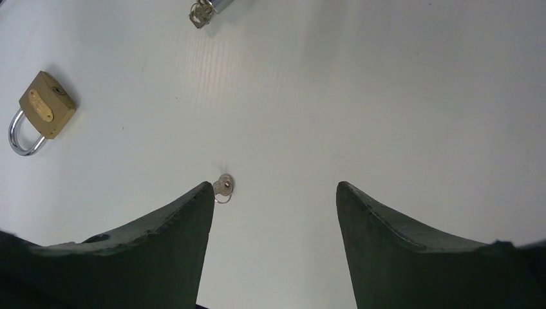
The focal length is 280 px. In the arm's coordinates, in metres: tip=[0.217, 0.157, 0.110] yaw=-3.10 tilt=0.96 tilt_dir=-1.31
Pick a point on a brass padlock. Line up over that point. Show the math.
Brass padlock: at (48, 107)
Spot straight below the gripper: (310, 178)
Error right in the picture ≈ -0.300 m
Error up in the picture ≈ 0.082 m
Picture right, in the arm's axes = (cos(yaw), sin(yaw)) = (cos(-3.10), sin(-3.10)) = (-0.999, -0.042)
Picture up, in the arm's axes = (-sin(yaw), cos(yaw)) = (0.042, -0.999)
Move = error right * picture right + error up * picture up = -0.300 * (-0.999, -0.042) + 0.082 * (0.042, -0.999) = (0.303, -0.069) m
New position = tip + move = (0.217, 0.157) + (0.303, -0.069) = (0.520, 0.088) m
Length of the move = sqrt(0.303^2 + (-0.069)^2) = 0.311 m
Lined up to begin with (within 0.02 m)? 0.311 >= 0.02, so no
